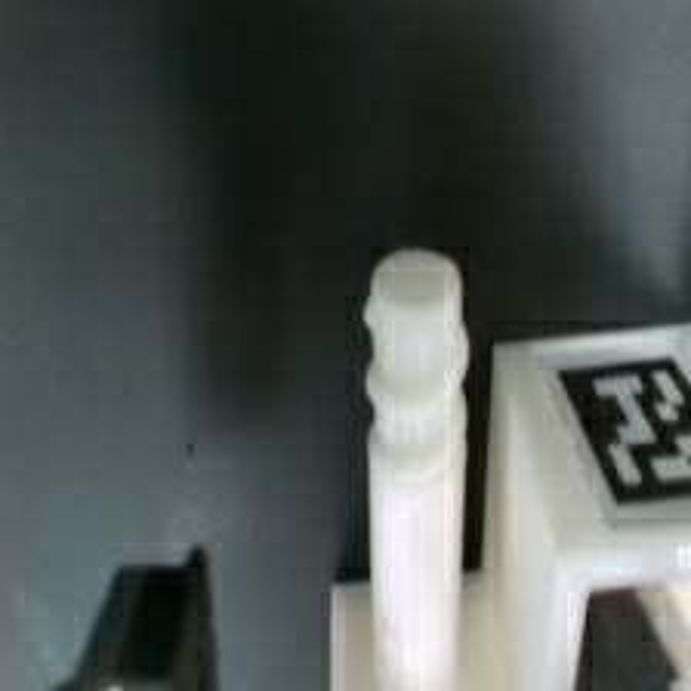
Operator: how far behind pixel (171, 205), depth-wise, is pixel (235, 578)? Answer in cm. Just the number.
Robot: 2.1
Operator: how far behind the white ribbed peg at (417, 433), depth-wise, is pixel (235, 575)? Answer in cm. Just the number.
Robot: 3.2
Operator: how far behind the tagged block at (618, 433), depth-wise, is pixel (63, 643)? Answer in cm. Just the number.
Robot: 3.1
